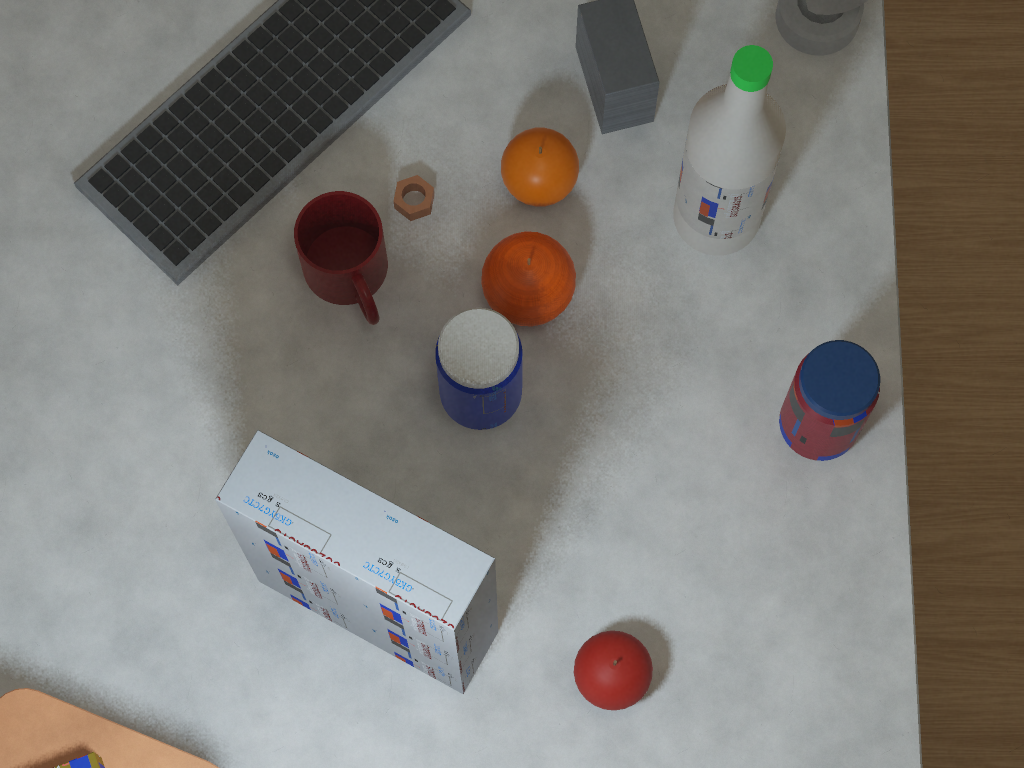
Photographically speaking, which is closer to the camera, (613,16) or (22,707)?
(22,707)

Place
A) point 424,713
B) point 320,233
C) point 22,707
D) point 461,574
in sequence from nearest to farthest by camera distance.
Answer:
1. point 461,574
2. point 22,707
3. point 424,713
4. point 320,233

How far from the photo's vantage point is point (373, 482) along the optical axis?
183.0cm

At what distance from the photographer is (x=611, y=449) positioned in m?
1.838

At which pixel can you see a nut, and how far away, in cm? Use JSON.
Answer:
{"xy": [409, 187], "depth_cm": 189.8}

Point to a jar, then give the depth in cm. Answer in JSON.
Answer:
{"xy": [479, 368], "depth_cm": 172.5}

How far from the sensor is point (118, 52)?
1.947 m

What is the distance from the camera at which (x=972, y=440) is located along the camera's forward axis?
2737 millimetres

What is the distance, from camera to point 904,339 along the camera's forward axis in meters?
2.776

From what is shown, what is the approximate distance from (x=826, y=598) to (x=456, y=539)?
40.6 centimetres

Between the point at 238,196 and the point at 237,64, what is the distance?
0.125 meters

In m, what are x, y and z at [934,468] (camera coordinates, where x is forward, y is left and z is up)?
(2.726, -0.526, -0.105)

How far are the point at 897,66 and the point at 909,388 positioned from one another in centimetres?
44.4

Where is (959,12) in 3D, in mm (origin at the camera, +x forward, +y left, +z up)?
(2911, -594, 493)

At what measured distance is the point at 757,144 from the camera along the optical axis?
66.63 inches

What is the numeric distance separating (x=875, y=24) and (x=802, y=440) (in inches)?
16.11

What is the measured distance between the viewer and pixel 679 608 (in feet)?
5.899

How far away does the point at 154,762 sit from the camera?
64.39 inches

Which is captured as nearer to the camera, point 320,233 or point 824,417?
point 824,417
